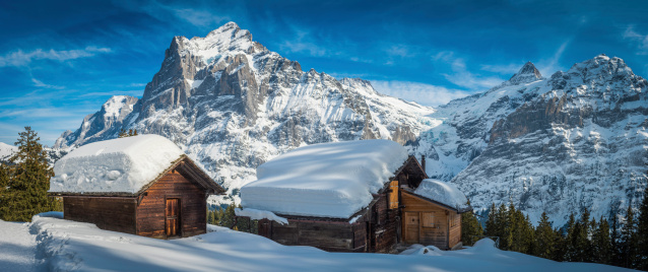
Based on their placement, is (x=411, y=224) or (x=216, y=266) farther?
(x=411, y=224)

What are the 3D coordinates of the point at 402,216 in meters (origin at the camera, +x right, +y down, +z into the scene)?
(4.79, 4.91, 23.39)

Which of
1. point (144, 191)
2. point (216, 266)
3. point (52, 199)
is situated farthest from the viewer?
point (52, 199)

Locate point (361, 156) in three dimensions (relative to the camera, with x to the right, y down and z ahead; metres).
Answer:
(1.98, 1.11, 20.50)

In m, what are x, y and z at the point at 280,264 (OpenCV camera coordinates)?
(-1.21, 3.59, 10.76)

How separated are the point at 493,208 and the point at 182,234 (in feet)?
174

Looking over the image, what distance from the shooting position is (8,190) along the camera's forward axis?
76.4 ft

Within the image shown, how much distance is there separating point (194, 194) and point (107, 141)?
6.10m

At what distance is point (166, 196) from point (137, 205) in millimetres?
1469

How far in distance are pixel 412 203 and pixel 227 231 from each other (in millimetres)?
10902

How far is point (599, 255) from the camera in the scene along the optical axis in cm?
5325

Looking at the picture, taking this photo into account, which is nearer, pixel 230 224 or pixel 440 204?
pixel 440 204

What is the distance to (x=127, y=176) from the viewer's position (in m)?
16.7

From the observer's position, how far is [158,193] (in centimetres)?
1773

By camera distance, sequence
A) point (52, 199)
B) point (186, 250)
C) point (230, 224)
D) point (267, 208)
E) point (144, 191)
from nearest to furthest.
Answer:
point (186, 250)
point (144, 191)
point (267, 208)
point (52, 199)
point (230, 224)

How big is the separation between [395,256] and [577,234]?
179 feet

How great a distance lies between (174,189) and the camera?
18.5 metres

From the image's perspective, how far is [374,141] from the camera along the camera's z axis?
23062 millimetres

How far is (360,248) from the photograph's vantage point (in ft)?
62.6

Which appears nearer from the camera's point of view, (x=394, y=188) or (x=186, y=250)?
(x=186, y=250)

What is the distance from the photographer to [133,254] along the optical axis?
9.84 metres

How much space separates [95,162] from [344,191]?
38.9 feet

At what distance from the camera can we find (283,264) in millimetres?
10766
